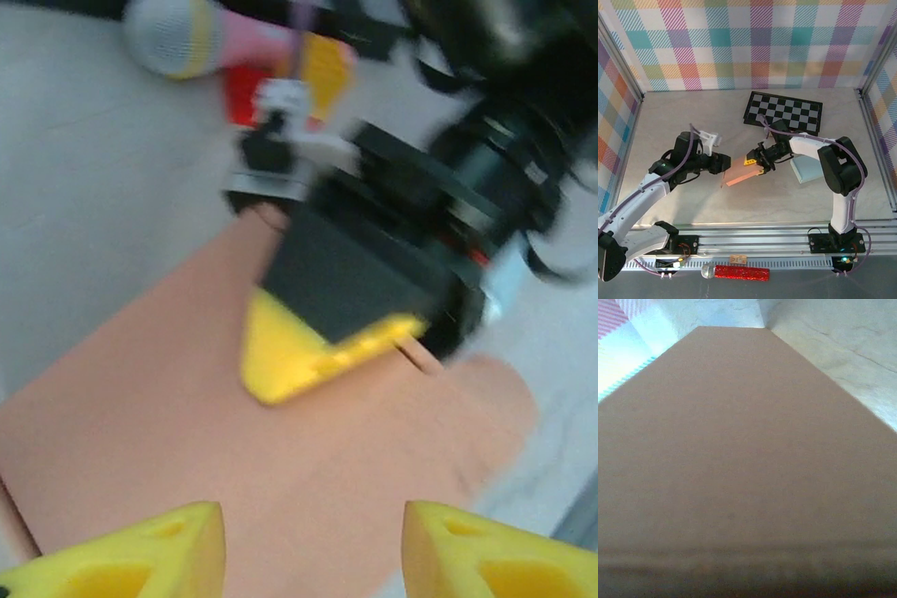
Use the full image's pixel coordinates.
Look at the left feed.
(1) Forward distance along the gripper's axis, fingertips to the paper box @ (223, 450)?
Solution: 79 mm
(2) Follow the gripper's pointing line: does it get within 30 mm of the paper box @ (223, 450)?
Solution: No
